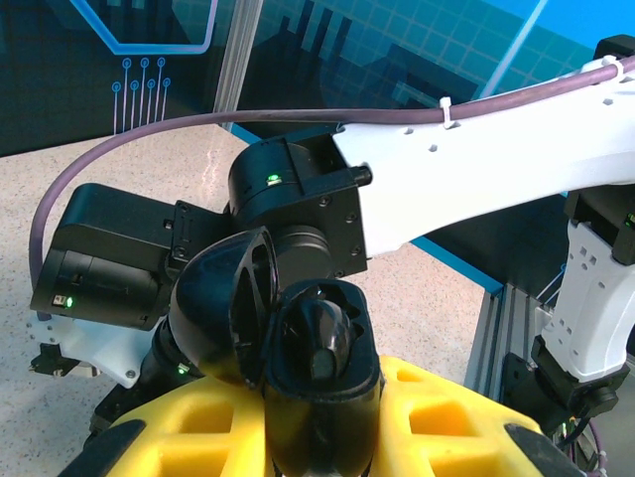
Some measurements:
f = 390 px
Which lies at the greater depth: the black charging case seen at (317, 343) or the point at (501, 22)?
point at (501, 22)

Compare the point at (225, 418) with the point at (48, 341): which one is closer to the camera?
point at (225, 418)

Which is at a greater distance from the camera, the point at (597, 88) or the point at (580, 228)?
point at (580, 228)

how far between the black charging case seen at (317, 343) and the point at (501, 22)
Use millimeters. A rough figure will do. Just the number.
728

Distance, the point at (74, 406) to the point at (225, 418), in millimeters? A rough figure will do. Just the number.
352

